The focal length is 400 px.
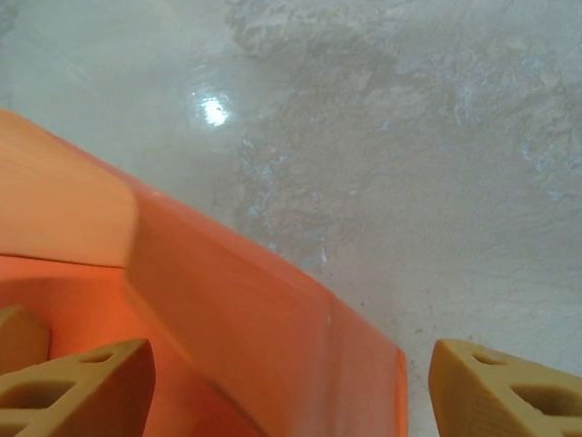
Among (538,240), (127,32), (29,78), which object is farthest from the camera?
(29,78)

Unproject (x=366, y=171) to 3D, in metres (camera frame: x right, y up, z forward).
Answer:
(0.050, 0.031, 0.266)

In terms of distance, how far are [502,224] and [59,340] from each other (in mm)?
222

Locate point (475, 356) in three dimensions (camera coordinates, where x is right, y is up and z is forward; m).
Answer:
(0.038, -0.028, 0.082)

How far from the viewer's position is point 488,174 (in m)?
0.237

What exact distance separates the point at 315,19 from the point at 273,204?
0.161 m

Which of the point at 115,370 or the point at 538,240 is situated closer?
the point at 115,370

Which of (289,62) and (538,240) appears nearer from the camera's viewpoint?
(538,240)

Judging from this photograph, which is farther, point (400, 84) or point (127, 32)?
point (127, 32)

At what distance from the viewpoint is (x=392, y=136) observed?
267mm

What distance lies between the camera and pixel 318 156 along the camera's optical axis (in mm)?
283

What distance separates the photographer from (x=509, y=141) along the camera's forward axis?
0.238 metres

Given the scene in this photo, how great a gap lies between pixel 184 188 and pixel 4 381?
10.03 inches

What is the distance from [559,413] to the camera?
72 millimetres

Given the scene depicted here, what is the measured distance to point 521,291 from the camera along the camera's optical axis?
0.213 meters

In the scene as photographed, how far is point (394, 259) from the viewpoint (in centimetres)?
24.3

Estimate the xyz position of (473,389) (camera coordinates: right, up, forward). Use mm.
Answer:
(34, -32, 74)

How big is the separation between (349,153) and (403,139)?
3.7cm

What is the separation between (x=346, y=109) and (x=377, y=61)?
0.143ft

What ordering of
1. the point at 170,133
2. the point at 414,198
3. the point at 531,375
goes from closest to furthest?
the point at 531,375 → the point at 414,198 → the point at 170,133

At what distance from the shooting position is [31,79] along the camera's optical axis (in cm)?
45.1

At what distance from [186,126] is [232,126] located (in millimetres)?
47

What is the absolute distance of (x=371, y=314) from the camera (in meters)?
0.238
